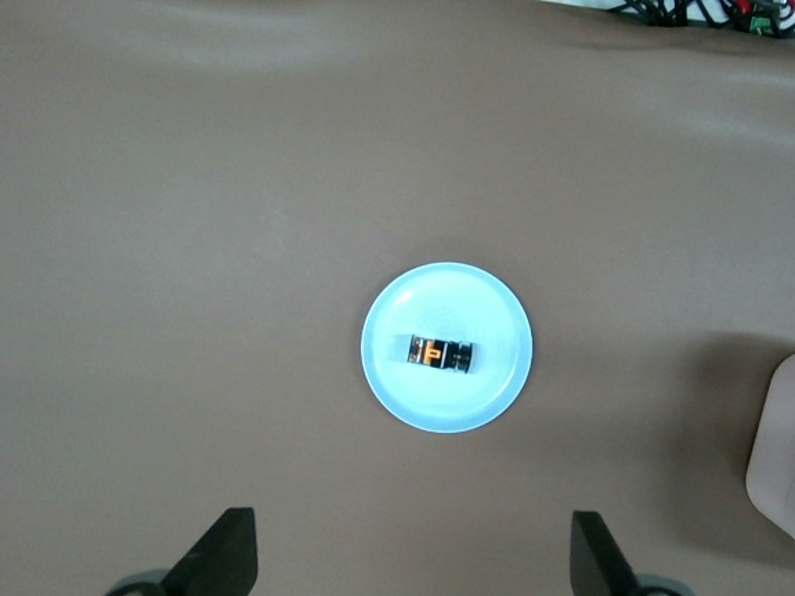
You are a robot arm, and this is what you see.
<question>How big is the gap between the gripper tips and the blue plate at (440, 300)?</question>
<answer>44.3 centimeters</answer>
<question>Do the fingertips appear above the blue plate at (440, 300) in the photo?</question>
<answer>no</answer>
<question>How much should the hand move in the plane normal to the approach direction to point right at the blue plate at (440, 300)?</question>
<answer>right: 0.2 centimeters / up: 6.5 centimeters</answer>
